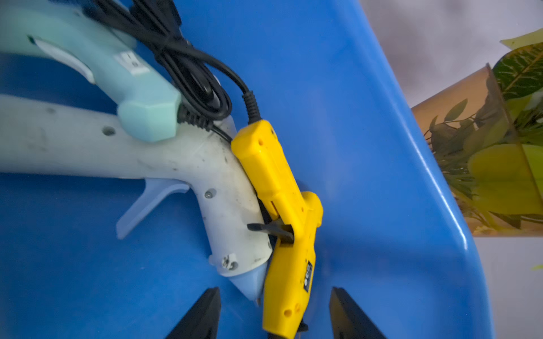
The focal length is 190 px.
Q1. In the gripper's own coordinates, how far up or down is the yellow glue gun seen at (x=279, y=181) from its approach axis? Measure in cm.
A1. 2.9 cm up

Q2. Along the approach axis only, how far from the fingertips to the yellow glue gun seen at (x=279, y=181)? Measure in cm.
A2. 5.7 cm

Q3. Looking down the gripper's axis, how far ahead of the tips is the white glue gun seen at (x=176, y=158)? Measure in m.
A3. 0.047 m

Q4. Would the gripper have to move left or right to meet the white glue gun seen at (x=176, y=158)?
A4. Left

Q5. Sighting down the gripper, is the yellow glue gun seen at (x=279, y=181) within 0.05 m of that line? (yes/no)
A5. Yes

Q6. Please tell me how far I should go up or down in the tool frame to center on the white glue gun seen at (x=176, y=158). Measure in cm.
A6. 4.9 cm up

